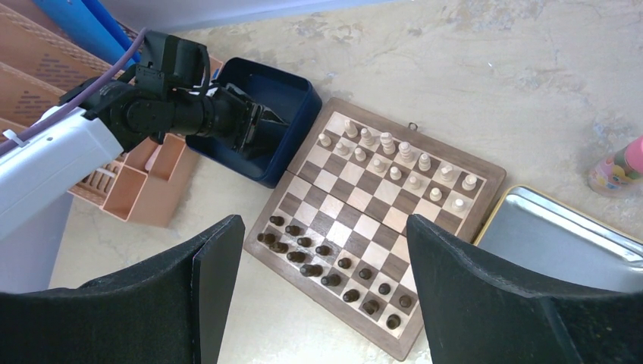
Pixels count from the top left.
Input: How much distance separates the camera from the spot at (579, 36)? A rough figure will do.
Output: The z-distance from the camera to the spot at (579, 36) is 48 centimetres.
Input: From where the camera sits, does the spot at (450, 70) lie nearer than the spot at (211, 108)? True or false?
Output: False
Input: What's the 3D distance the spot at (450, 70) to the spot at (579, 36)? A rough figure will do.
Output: Straight-line distance, the spot at (450, 70) to the spot at (579, 36): 18 centimetres.
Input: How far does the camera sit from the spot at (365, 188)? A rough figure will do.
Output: From the viewpoint of this photo, the spot at (365, 188) is 49 centimetres away.
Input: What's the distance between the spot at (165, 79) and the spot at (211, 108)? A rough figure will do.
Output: The distance separating the spot at (165, 79) and the spot at (211, 108) is roughly 8 centimetres.
